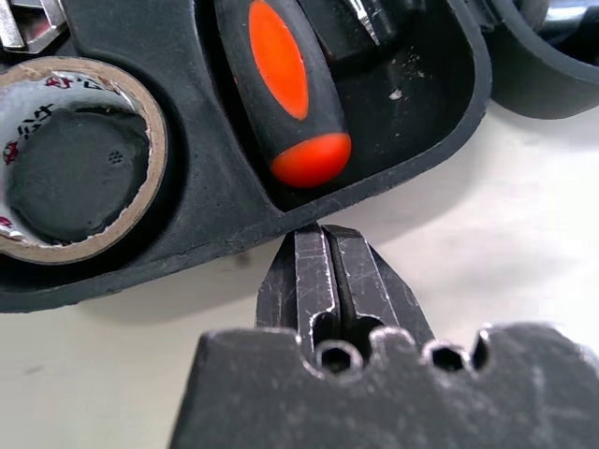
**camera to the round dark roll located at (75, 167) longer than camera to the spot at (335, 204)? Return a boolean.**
True

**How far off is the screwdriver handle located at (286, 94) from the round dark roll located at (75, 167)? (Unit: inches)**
2.6 inches.

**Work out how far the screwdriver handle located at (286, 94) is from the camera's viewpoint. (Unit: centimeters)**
10.1 centimeters.

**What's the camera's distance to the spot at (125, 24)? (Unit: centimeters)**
11.2 centimeters.

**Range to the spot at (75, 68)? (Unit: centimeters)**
10.6 centimeters.

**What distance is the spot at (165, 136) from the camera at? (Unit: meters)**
0.103 meters.

